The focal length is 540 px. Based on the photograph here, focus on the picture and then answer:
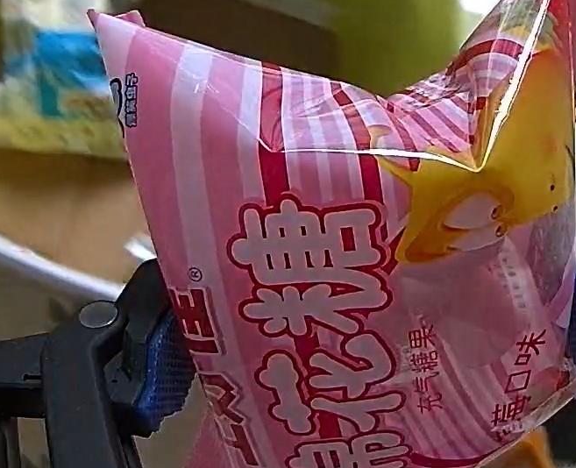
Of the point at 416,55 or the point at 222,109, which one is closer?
the point at 222,109

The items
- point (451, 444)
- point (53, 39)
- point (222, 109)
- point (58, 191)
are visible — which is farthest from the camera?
point (58, 191)

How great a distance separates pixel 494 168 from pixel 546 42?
25 mm

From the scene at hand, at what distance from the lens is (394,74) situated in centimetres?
30.3

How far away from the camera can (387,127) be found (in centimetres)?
7.8

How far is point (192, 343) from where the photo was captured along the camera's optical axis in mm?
88

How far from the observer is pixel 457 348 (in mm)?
88

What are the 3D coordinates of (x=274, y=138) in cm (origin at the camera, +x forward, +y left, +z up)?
(7.5, 0.2, 1.3)

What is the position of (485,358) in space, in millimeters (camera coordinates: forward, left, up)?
(89, -33, -23)

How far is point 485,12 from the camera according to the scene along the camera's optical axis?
654 mm

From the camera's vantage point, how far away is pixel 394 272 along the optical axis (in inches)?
3.18

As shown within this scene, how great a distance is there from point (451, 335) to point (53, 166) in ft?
0.942

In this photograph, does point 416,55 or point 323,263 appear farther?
point 416,55

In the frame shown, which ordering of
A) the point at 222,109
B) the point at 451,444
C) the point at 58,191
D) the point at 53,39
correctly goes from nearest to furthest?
the point at 222,109
the point at 451,444
the point at 53,39
the point at 58,191

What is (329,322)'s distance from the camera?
0.084 m

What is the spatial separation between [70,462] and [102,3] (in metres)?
0.281

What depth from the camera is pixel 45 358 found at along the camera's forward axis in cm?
7.8

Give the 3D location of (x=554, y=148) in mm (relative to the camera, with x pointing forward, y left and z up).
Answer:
(79, -43, 12)

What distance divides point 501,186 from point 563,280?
25 millimetres

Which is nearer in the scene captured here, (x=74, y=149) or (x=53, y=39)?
(x=53, y=39)

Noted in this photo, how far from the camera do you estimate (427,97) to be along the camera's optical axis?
0.086 meters

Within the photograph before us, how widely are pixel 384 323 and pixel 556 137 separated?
4.1 cm

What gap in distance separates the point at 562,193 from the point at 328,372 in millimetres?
49
